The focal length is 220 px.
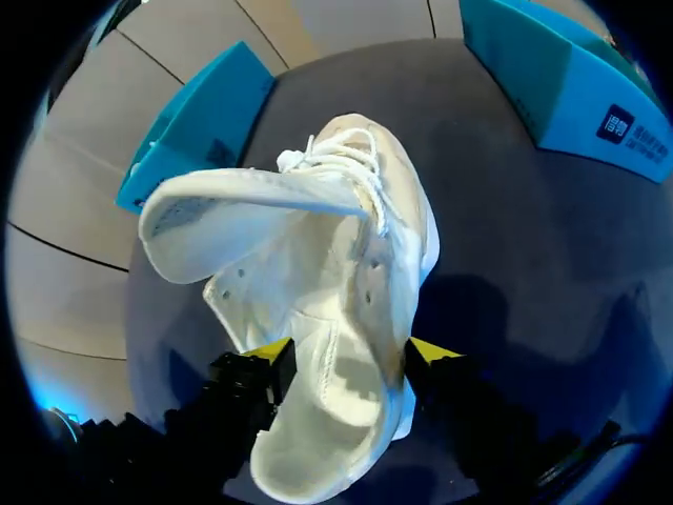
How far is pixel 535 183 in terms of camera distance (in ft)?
0.496

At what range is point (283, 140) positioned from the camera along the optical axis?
0.274 m

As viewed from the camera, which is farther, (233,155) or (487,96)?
(233,155)

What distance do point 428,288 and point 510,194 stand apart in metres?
0.120

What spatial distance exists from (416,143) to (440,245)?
0.113 meters

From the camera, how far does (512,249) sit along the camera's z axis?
151mm

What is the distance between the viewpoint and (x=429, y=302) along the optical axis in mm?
167

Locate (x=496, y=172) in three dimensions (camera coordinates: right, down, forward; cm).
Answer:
(14.0, -8.4, 16.8)

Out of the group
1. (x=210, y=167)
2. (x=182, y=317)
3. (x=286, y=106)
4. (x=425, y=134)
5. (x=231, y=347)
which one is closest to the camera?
(x=425, y=134)

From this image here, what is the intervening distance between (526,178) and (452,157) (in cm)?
8.0

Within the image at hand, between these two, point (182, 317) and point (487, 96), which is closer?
point (487, 96)

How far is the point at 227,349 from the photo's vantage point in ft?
0.737

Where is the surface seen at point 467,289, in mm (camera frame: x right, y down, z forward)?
(92, 25, 159)

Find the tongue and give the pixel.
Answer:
(236, 209)

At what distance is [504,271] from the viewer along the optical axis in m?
0.150

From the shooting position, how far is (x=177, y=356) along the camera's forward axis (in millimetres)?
265

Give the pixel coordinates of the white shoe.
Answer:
(337, 305)

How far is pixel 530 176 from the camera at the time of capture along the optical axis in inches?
6.07

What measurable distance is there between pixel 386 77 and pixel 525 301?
33.8 centimetres
